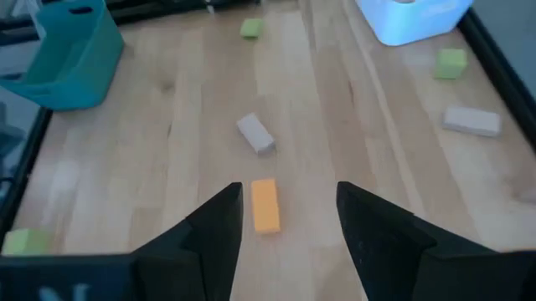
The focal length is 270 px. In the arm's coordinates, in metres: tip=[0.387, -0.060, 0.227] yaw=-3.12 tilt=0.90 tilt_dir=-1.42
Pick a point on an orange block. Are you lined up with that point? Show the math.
Orange block: pixel (265, 206)
Going straight down, the gripper lands at: (309, 266)
Offset right in the image ≈ -0.046 m
Offset up in the image ≈ 0.064 m
Image right, in the arm's axes = (cos(yaw), sin(yaw)) = (cos(-3.12), sin(-3.12)) = (-1.000, -0.022)
Image up, in the arm's axes = (-sin(yaw), cos(yaw)) = (0.022, -1.000)
Move = offset right × image right + offset up × image up = -0.046 × (-1.000, -0.022) + 0.064 × (0.022, -1.000) = (0.047, -0.063) m
Goal = tip + move = (0.387, -0.060) + (0.047, -0.063) = (0.434, -0.123) m
Length of the move = √(0.047² + (-0.063)²) = 0.079 m
Lined up (within 0.02 m)? 0.079 ≥ 0.02, so no
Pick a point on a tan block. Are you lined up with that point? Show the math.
Tan block: pixel (255, 133)
Going straight down, the gripper lands at: (309, 266)
Offset right in the image ≈ -0.064 m
Offset up in the image ≈ 0.175 m
Image right, in the arm's axes = (cos(yaw), sin(yaw)) = (cos(-3.12), sin(-3.12)) = (-1.000, -0.022)
Image up, in the arm's axes = (-sin(yaw), cos(yaw)) = (0.022, -1.000)
Move = offset right × image right + offset up × image up = -0.064 × (-1.000, -0.022) + 0.175 × (0.022, -1.000) = (0.068, -0.174) m
Goal = tip + move = (0.387, -0.060) + (0.068, -0.174) = (0.455, -0.234) m
Length of the move = √(0.068² + (-0.174)²) = 0.187 m
Lined up (within 0.02 m)? 0.187 ≥ 0.02, so no
